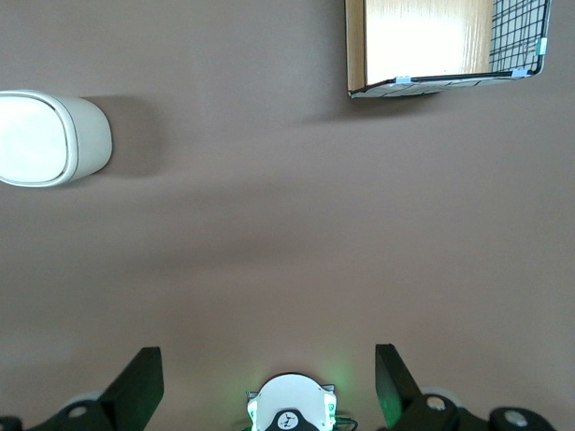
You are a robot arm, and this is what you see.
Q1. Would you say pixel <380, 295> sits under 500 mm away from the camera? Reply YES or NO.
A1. NO

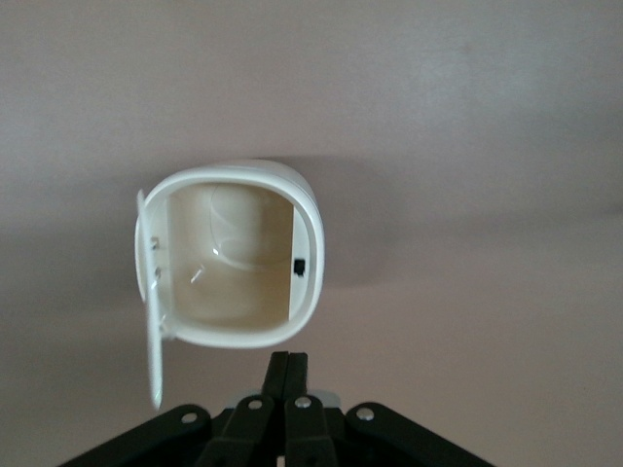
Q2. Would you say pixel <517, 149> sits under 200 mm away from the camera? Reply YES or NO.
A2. NO

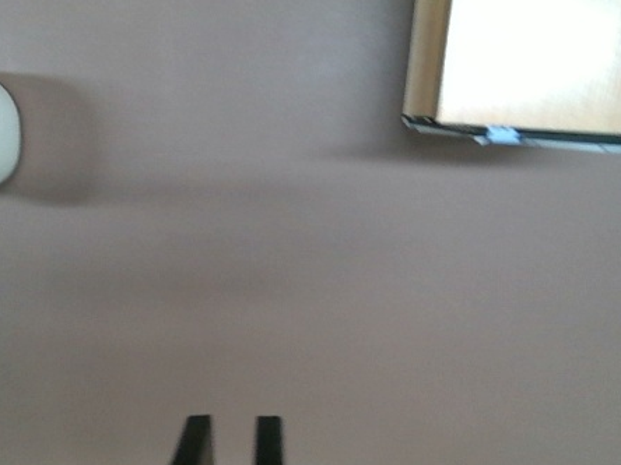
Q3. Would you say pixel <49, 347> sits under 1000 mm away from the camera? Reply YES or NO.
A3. YES

